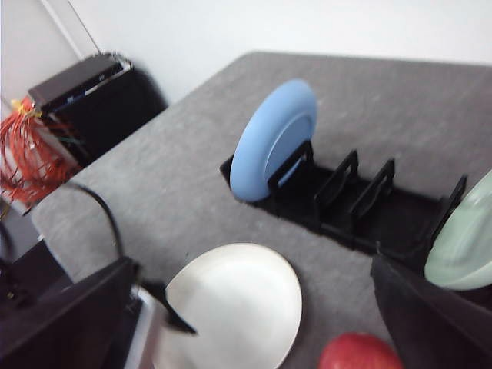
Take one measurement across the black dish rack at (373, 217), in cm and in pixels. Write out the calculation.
True span ≈ 22.7 cm
Edge pixels: (282, 165), (443, 224)
Span in pixels = √((443 − 282)² + (224 − 165)²) = 171 px
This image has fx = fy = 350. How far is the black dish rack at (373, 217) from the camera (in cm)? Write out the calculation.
Depth = focal length × true span ÷ span in pixels = 350 × 22.7 ÷ 171 = 46.5 cm
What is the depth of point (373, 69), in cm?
78.0
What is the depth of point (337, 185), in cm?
50.6
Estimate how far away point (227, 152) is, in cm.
73.1
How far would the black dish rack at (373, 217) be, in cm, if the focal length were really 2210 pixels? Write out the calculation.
Depth = focal length × true span ÷ span in pixels = 2210 × 22.7 ÷ 171 = 293.4 cm
